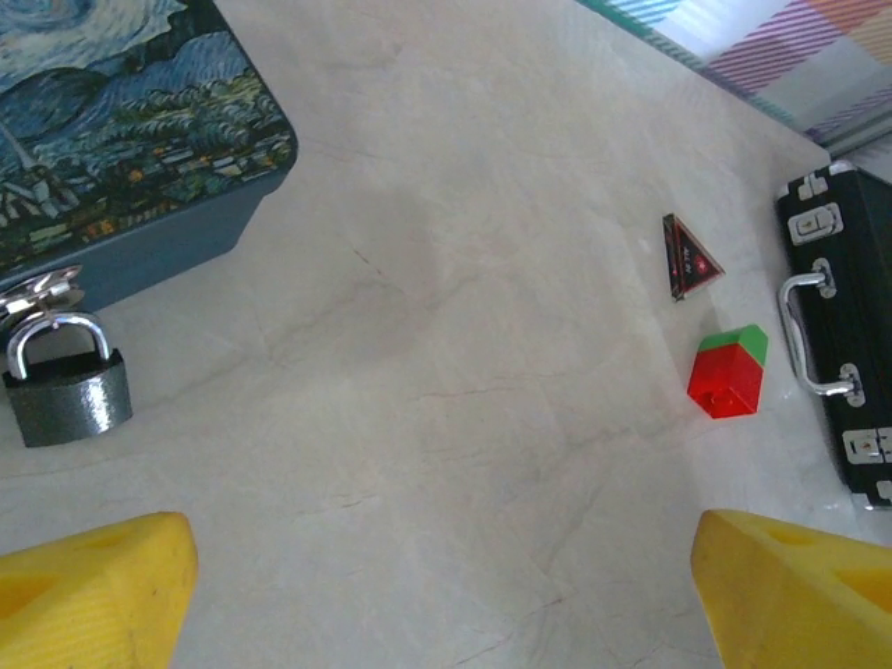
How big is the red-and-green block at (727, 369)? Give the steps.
Actual span ~ 6.2 cm
Opposite edges: (719, 417), (734, 330)
Span in the image = sqrt((734 - 719)**2 + (417 - 330)**2) = 88 px
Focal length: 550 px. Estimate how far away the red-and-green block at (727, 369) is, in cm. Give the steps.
Depth = focal length * actual span / span in the image = 550 * 6.2 / 88 = 38.8 cm
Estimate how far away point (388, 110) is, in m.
0.30
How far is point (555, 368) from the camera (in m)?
0.32
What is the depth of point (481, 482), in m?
0.27
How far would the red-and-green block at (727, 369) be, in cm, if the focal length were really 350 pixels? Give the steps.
Depth = focal length * actual span / span in the image = 350 * 6.2 / 88 = 24.7 cm
